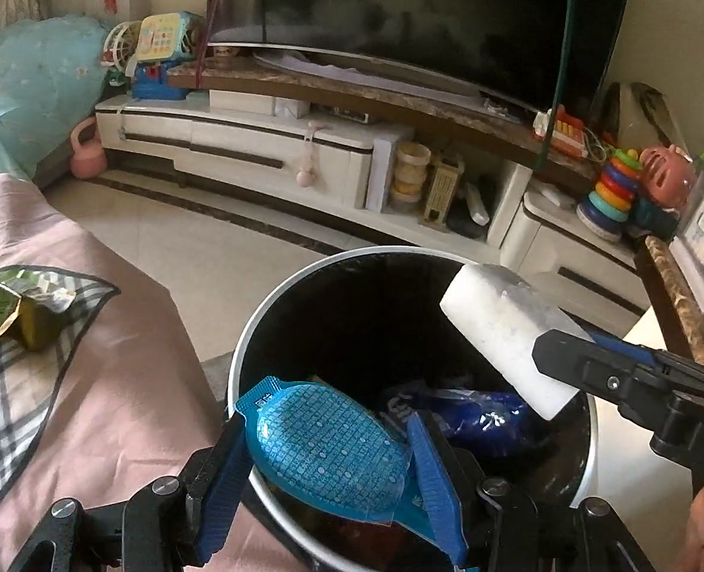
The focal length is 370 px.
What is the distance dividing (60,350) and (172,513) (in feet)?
0.579

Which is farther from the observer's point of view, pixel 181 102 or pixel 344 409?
pixel 181 102

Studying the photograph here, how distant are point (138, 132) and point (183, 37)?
15.37 inches

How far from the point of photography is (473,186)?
110.4cm

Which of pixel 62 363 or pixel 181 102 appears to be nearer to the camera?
pixel 62 363

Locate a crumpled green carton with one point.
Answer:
(0,314)

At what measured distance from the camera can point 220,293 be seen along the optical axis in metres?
0.880

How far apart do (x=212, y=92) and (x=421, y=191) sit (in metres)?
0.700

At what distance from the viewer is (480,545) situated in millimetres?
58

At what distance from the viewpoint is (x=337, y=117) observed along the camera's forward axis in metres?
0.987

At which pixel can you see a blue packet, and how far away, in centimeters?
(326, 450), 9.5 centimeters

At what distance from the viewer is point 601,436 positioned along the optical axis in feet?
1.887

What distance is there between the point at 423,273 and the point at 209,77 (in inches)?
39.68

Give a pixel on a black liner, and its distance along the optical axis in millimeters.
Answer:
[308,335], 226 millimeters

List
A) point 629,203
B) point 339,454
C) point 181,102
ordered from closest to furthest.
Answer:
point 339,454
point 629,203
point 181,102

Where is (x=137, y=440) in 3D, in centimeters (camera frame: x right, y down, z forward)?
(-10.2, 7.2, 14.1)

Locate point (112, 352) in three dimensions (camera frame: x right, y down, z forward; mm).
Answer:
(-137, 35, 174)

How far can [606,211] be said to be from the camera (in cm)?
72.4

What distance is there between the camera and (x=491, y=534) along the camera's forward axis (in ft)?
0.196

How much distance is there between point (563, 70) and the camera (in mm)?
630
